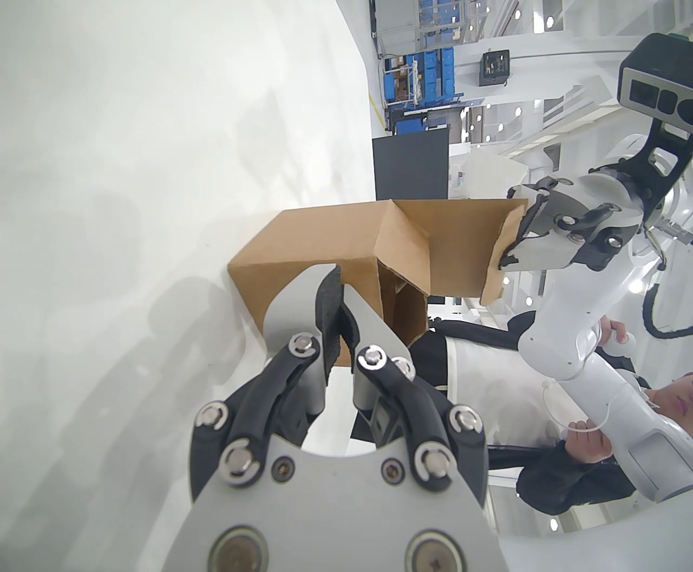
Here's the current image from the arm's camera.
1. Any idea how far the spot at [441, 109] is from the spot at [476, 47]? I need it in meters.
Roughly 1.36 meters
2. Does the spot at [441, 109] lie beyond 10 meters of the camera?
No
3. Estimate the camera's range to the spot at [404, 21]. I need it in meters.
Roughly 4.38 meters
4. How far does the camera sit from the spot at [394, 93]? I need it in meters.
Roughly 6.04 meters
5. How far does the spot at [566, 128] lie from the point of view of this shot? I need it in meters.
Roughly 5.19 meters
